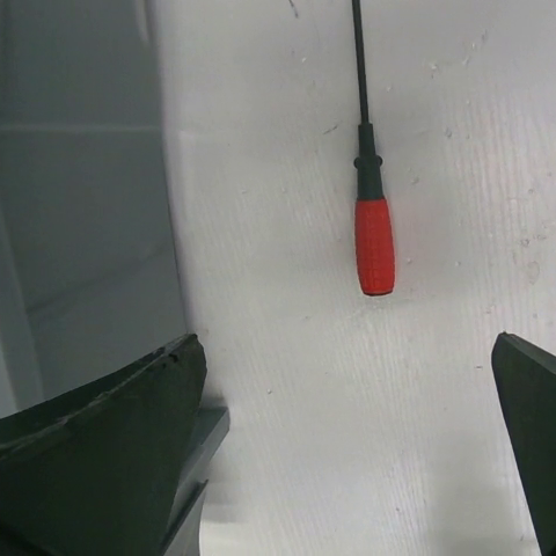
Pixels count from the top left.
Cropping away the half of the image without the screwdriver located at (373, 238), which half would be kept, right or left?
Right.

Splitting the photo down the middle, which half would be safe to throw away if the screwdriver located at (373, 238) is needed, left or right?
Left.

